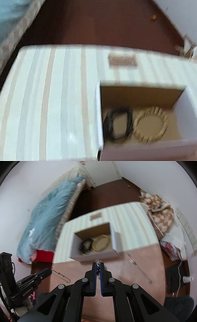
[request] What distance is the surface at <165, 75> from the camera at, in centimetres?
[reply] about 44.4 cm
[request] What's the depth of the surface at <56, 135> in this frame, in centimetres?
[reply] about 30.4 cm
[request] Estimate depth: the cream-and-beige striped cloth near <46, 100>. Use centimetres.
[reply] about 35.9 cm
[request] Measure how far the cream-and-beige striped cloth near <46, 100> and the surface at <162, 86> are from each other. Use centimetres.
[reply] about 23.3 cm
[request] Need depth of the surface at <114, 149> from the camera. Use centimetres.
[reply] about 22.4 cm
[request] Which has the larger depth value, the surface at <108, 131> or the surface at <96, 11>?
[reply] the surface at <96, 11>
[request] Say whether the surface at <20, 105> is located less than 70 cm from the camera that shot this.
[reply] yes
